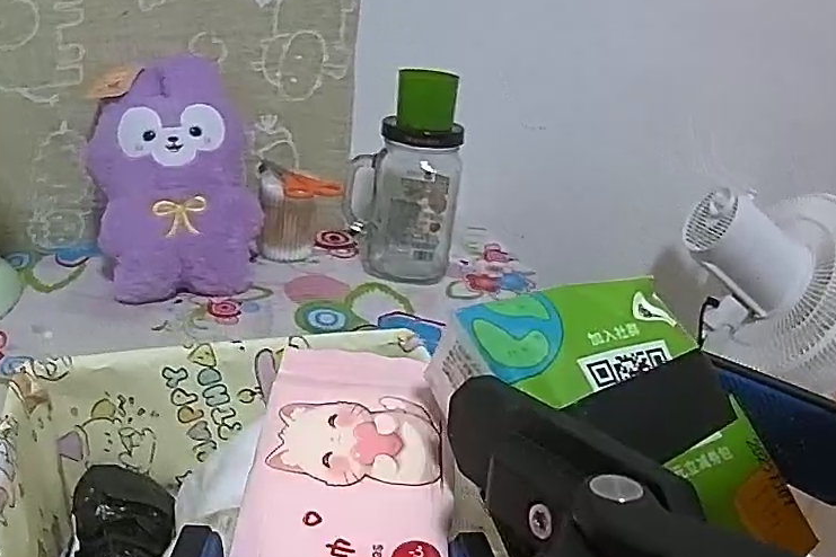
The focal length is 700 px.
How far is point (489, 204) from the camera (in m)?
0.759
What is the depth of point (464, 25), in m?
0.642
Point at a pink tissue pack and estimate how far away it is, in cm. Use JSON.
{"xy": [342, 533], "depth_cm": 11.8}
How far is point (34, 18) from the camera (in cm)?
53.3
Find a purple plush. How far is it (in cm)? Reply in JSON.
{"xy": [166, 151], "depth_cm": 53.9}
